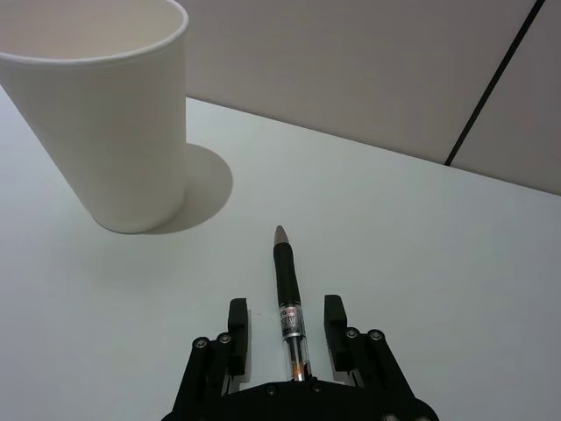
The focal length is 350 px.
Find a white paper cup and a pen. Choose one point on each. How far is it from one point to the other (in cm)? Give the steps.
White paper cup: at (92, 69), depth ≈ 12.8 cm
Pen: at (287, 285), depth ≈ 19.0 cm
Gap in the image plane ≈ 12.0 cm
Depth gap = 19.0 − 12.8 = 6.2 cm
Straight-line distance = √(gap in the image plane² + depth gap²) = √(12.0² + 6.2²) = 13.5 cm
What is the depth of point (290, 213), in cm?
24.2
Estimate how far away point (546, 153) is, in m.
0.255
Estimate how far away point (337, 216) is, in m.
0.243
